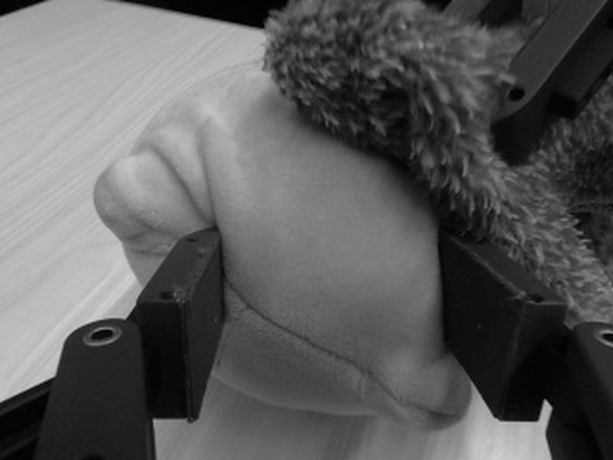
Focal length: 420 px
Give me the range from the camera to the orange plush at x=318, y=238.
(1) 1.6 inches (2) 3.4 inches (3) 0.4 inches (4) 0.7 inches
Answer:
2
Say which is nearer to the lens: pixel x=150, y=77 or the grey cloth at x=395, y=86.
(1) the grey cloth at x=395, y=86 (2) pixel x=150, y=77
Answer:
1
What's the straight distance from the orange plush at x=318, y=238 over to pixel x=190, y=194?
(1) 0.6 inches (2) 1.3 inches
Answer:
2
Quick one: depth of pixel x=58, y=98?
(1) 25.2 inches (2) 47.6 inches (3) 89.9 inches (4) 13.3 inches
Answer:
4
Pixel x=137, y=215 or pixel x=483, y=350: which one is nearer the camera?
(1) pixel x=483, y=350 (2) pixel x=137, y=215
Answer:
1
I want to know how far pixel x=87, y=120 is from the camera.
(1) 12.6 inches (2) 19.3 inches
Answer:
1
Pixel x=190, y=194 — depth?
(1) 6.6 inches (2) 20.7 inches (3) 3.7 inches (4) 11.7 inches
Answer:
3
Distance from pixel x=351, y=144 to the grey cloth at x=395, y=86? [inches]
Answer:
0.6 inches
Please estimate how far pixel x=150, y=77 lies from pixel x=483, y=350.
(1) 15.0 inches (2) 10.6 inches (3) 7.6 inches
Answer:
1
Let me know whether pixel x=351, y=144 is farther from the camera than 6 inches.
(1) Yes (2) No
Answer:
2
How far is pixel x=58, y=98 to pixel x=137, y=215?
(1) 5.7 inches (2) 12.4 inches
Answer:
2
